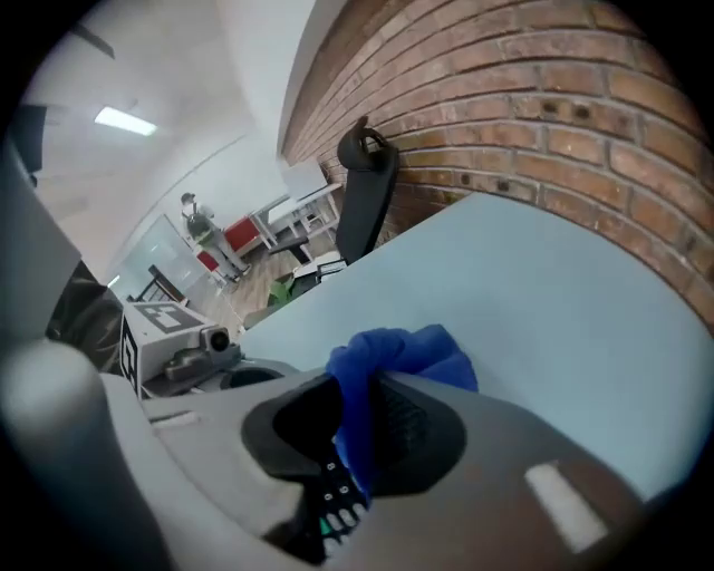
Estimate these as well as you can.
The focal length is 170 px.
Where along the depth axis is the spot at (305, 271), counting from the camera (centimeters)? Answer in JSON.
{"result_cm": 85.8}
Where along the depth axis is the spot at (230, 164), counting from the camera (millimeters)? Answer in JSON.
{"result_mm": 2199}
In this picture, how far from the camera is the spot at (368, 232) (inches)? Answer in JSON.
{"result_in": 20.2}
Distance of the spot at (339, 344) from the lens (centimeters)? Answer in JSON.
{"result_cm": 21.4}
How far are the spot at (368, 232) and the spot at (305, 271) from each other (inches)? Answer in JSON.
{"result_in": 18.7}
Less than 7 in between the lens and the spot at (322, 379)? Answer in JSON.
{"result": true}
